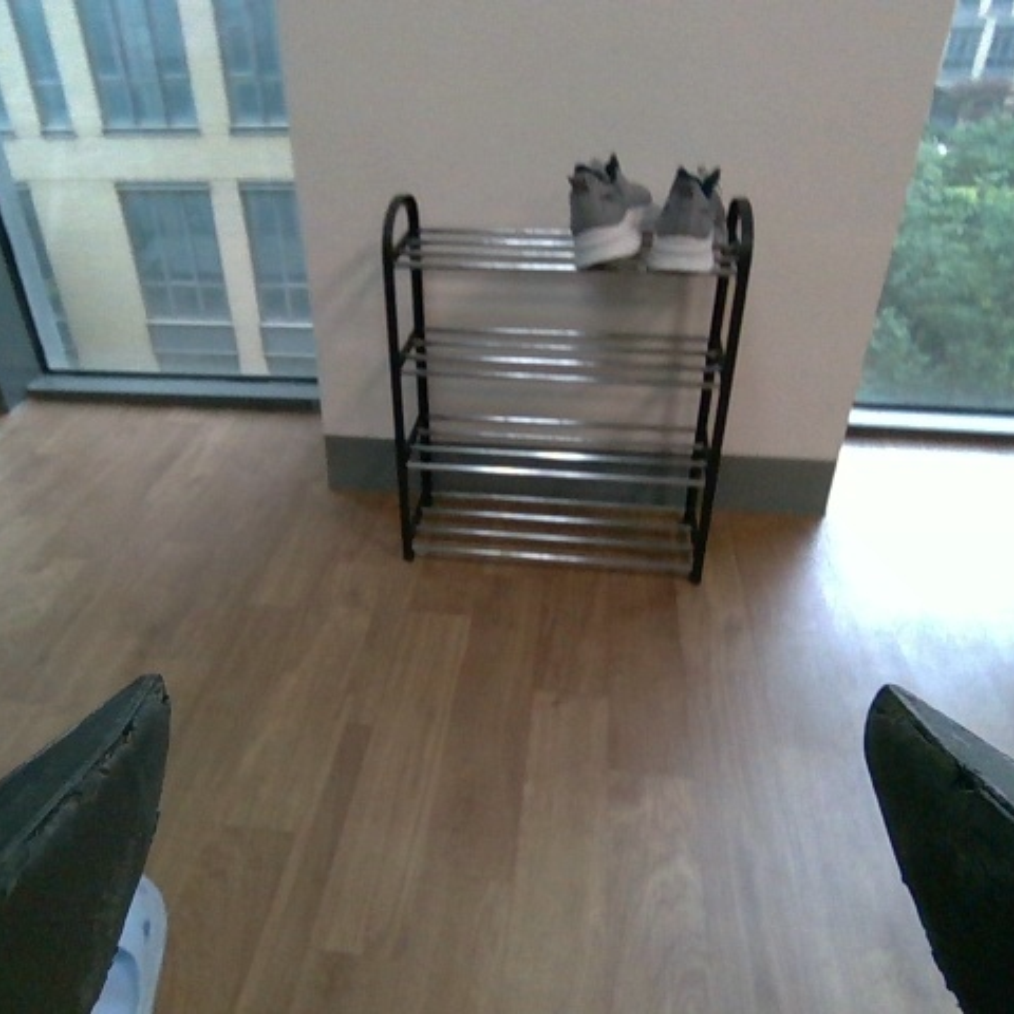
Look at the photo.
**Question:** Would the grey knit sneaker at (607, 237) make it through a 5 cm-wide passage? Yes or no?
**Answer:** No.

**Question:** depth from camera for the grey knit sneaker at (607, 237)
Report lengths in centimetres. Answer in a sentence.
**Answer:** From where the picture was taken, the grey knit sneaker at (607, 237) is about 105.5 cm away.

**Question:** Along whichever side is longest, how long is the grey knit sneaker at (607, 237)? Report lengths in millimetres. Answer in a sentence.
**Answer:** The span of the grey knit sneaker at (607, 237) along its longest direction is 118 mm.

